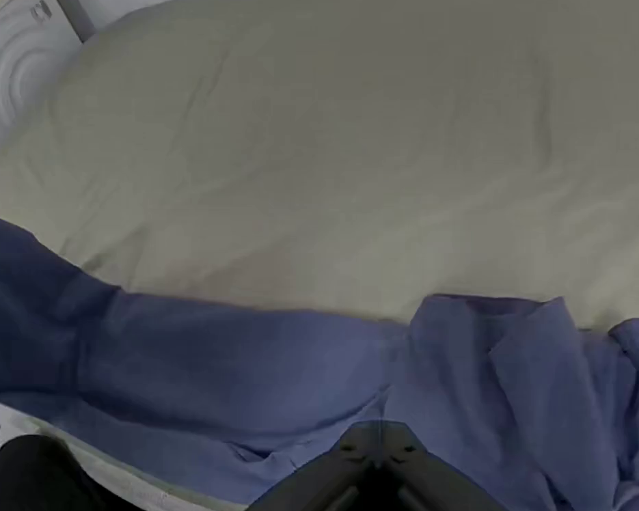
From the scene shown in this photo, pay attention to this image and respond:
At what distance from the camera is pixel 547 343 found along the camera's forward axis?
0.560 ft

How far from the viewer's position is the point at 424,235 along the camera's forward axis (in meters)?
0.30

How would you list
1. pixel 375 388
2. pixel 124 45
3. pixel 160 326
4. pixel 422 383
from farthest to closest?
pixel 124 45 → pixel 160 326 → pixel 375 388 → pixel 422 383

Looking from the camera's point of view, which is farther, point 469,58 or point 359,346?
point 469,58

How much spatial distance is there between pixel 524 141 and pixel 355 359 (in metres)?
0.26

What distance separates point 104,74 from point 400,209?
825 millimetres

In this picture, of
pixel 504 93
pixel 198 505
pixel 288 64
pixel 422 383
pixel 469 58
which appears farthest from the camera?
pixel 288 64

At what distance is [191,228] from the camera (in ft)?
1.26

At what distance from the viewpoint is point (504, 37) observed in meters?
0.43

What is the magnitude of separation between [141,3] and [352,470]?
159.4cm

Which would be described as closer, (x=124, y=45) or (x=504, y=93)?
(x=504, y=93)

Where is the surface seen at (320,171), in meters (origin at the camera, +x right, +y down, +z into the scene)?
(0.000, -0.081, 0.372)

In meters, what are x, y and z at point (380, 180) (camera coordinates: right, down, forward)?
(0.054, -0.068, 0.345)

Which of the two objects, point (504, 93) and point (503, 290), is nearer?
point (503, 290)

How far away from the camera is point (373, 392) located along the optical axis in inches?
9.07

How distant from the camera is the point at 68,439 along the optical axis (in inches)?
12.95

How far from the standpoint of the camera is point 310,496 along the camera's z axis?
0.07 m

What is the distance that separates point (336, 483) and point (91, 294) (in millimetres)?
355

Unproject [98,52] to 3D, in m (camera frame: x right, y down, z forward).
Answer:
(-0.665, -0.572, 0.926)

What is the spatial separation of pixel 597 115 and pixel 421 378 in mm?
337

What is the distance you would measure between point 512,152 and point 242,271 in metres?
0.27

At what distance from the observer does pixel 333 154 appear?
38.0cm

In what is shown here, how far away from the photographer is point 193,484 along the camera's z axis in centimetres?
25.3
